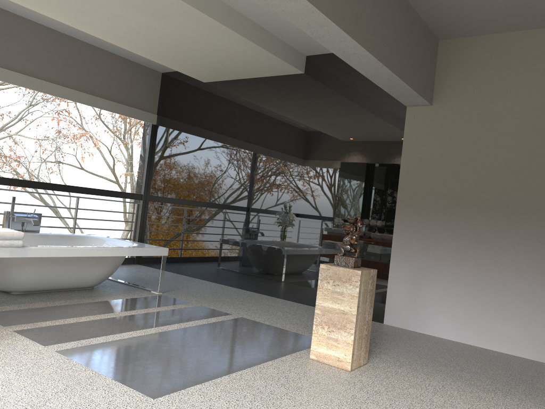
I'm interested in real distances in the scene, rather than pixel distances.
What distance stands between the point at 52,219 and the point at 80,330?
459 cm

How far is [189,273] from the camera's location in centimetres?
664

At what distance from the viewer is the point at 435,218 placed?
15.6 feet

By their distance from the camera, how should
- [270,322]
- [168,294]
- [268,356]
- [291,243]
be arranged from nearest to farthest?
[268,356]
[270,322]
[168,294]
[291,243]

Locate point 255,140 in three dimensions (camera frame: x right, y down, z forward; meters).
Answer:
(-0.23, -0.77, 6.18)

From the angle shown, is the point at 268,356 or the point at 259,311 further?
the point at 259,311

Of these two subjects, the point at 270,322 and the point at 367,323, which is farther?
the point at 270,322

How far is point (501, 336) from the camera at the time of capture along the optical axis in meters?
4.32

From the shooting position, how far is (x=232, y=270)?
20.4 feet

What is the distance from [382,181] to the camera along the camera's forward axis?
5112 mm

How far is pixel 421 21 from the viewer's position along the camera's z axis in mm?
4438

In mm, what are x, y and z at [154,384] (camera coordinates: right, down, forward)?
(-659, 1030, 2638)

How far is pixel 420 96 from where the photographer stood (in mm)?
4590

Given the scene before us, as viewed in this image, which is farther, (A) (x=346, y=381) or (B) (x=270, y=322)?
(B) (x=270, y=322)

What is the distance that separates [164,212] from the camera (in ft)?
23.1

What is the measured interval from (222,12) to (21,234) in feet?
8.92

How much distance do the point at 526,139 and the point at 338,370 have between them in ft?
9.15

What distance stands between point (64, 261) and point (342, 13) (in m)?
3.33

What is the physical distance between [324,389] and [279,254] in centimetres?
299

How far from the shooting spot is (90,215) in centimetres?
821

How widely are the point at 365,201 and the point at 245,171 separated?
1.76 m

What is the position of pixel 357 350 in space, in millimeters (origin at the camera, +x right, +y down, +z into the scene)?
(596, 1056, 3316)

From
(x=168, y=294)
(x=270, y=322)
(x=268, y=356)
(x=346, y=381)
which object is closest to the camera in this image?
(x=346, y=381)
